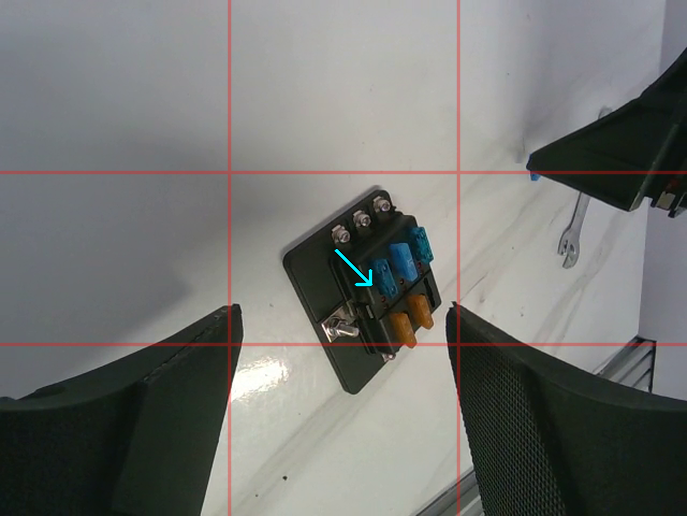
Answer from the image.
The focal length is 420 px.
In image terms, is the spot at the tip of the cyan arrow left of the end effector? no
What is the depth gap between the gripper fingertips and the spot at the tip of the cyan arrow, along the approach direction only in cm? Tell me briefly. 2.5cm from the fingertips.
